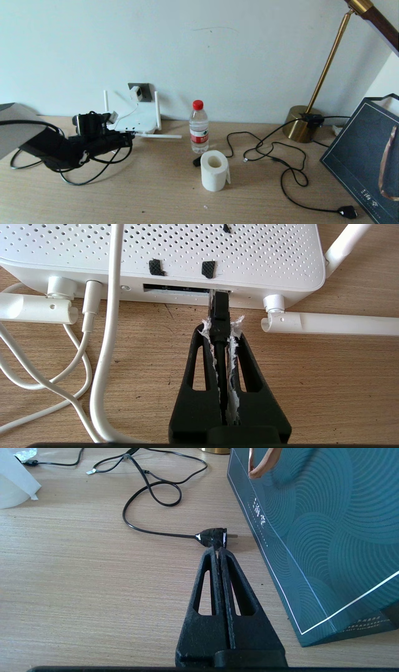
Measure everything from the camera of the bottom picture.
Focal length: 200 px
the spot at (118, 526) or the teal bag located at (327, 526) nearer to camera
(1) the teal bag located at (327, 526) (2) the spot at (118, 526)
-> (1) the teal bag located at (327, 526)
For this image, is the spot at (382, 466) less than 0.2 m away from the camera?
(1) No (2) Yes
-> (2) Yes
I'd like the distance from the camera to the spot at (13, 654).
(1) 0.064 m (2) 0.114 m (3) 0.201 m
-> (3) 0.201 m
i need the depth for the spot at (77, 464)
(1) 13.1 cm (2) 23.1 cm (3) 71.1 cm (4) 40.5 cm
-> (4) 40.5 cm
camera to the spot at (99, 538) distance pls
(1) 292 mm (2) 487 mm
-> (1) 292 mm
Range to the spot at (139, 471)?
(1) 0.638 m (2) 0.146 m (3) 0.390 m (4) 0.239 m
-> (3) 0.390 m
